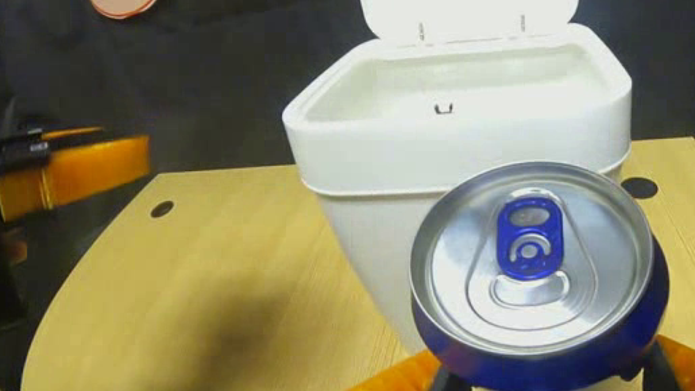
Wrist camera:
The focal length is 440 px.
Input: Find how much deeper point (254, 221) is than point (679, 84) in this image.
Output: Around 23 cm deeper.
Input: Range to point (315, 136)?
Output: It's roughly 22 cm from the lens.
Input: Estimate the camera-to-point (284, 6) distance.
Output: I'd say 54 cm.
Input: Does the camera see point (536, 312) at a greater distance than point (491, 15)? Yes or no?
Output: no
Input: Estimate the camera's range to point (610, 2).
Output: Looks like 40 cm.
